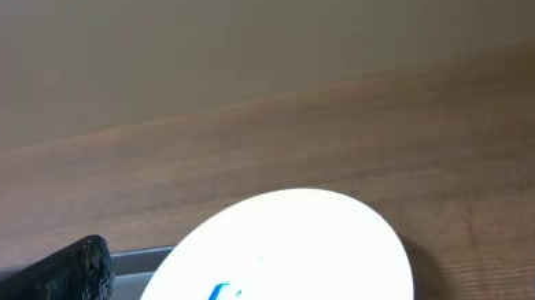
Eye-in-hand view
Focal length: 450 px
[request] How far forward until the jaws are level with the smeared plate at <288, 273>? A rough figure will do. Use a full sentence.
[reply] The gripper's remaining advance to be level with the smeared plate at <288, 273> is 0.17m.
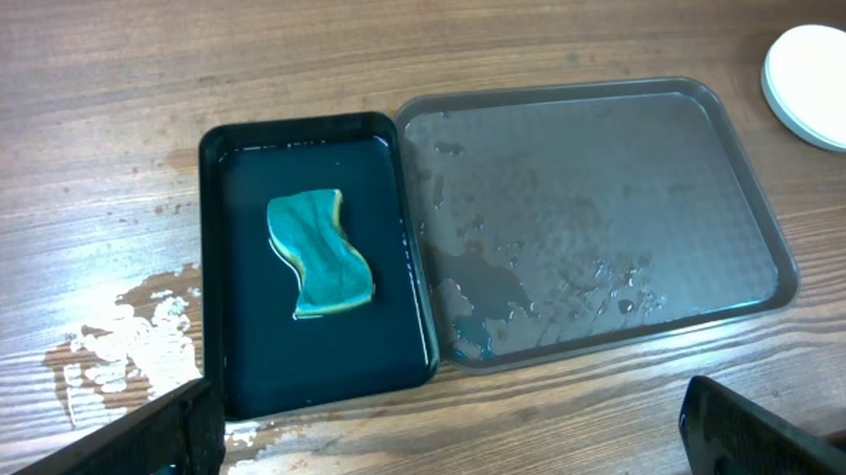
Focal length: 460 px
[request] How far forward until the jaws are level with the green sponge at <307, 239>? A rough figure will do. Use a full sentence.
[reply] The gripper's remaining advance to be level with the green sponge at <307, 239> is 0.30m.
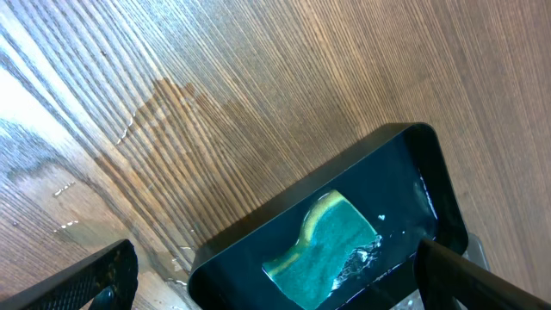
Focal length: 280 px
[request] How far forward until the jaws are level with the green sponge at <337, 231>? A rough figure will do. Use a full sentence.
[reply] The gripper's remaining advance to be level with the green sponge at <337, 231> is 0.14m.
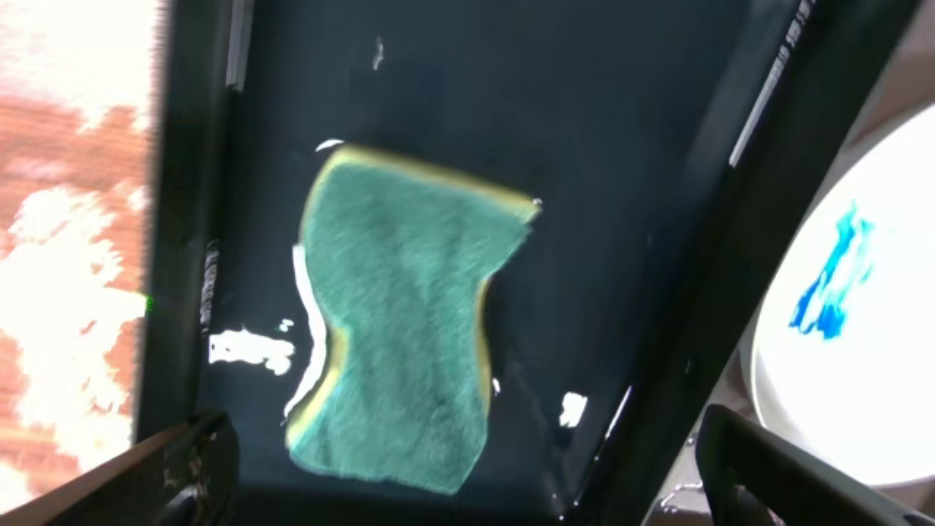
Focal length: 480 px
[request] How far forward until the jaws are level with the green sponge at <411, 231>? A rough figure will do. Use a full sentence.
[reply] The gripper's remaining advance to be level with the green sponge at <411, 231> is 0.06m.
